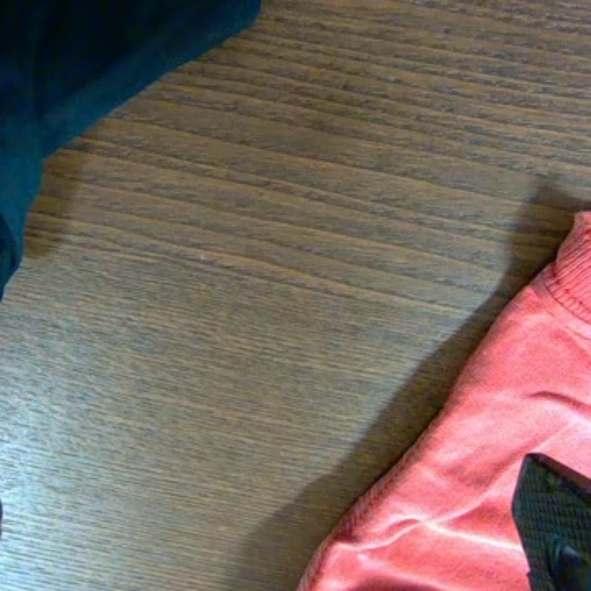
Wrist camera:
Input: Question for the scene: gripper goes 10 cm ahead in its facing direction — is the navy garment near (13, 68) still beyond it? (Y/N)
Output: N.
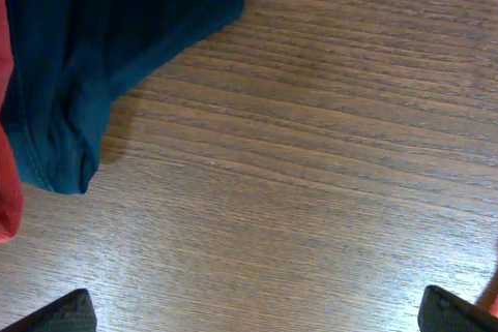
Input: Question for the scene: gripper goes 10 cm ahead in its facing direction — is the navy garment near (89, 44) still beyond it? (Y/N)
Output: N.
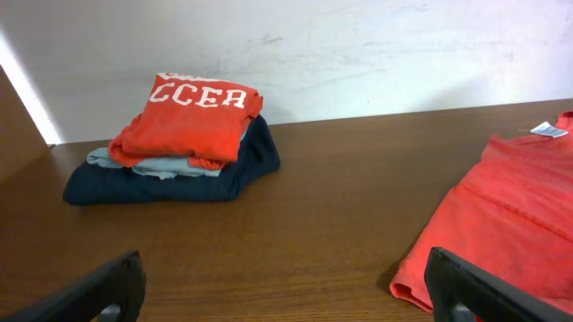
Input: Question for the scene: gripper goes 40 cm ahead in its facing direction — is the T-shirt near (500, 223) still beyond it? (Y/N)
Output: N.
